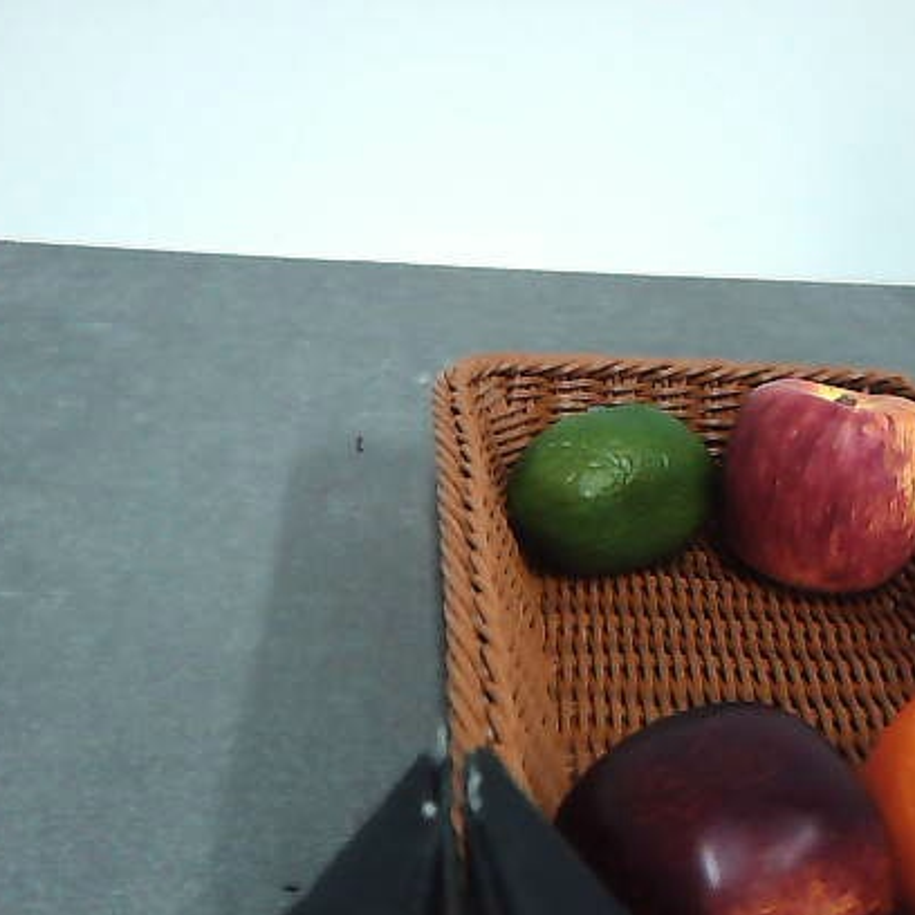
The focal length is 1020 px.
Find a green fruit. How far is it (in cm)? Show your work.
Position in the image: (611, 487)
Opposite edges: (510, 505), (712, 474)
Span in pixels = sqrt((712 - 510)^2 + (505 - 474)^2) = 204 px
True span ≈ 7.3 cm
Distance = focal length * true span / span in pixels = 1020 * 7.3 / 204 = 36.5 cm
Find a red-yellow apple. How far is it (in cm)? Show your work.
Position in the image: (830, 469)
Opposite edges: (810, 589), (846, 390)
Span in pixels = sqrt((846 - 810)^2 + (589 - 390)^2) = 202 px
True span ≈ 6.8 cm
Distance = focal length * true span / span in pixels = 1020 * 6.8 / 202 = 34.3 cm
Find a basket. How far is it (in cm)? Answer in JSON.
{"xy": [561, 662], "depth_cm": 32.4}
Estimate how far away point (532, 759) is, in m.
0.244
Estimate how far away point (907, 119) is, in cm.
67.5
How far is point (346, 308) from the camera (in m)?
0.635
